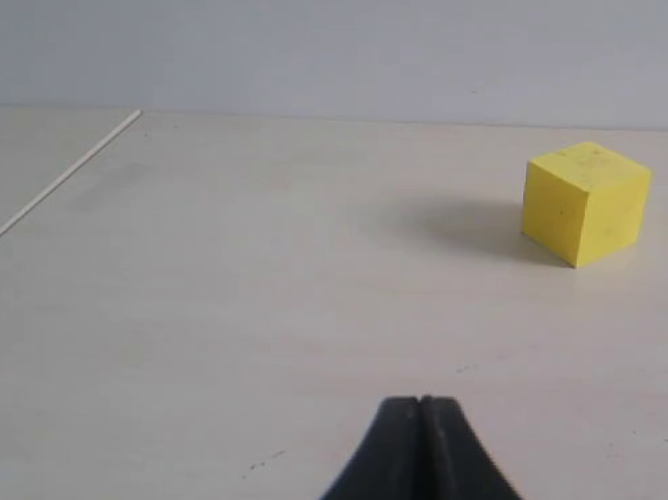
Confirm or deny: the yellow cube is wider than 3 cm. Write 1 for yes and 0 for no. 1
